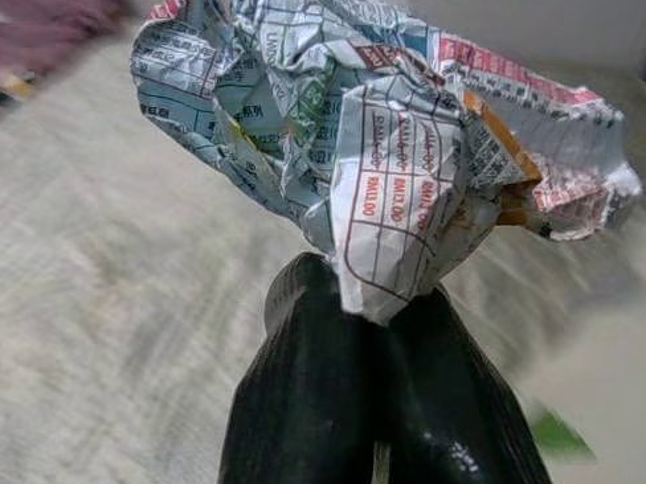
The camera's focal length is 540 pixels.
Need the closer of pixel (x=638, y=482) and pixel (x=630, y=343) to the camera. Pixel (x=638, y=482)
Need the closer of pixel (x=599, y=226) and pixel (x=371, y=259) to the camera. Pixel (x=371, y=259)
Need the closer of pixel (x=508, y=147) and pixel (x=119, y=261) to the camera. Pixel (x=508, y=147)
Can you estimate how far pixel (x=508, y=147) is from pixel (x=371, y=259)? 3.1 cm
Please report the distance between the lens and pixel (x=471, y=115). 7.7 cm
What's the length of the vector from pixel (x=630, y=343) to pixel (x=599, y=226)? 38.8 cm
